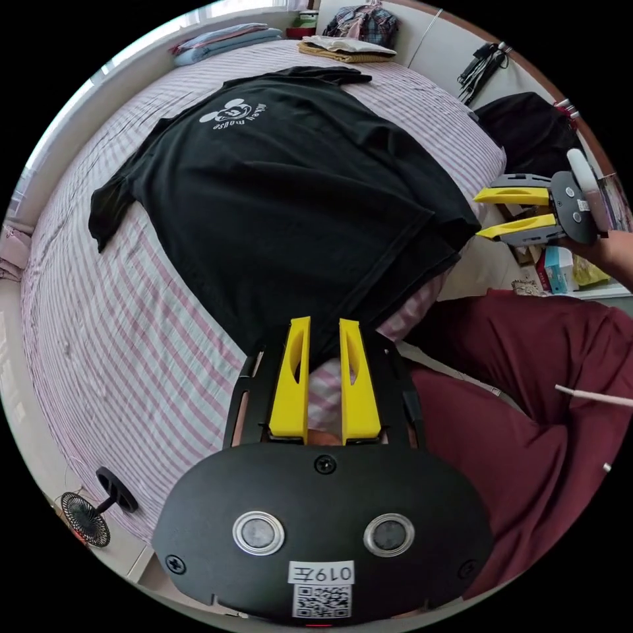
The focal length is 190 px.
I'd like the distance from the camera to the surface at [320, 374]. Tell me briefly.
The camera is 266mm from the surface at [320, 374].
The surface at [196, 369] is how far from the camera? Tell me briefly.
The surface at [196, 369] sits about 256mm away.
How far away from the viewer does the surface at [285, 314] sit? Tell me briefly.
Somewhere near 254mm.
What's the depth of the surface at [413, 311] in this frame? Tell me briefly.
The surface at [413, 311] sits about 287mm away.
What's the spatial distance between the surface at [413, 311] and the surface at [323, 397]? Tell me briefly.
~200mm
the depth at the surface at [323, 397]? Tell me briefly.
The depth is 269mm.
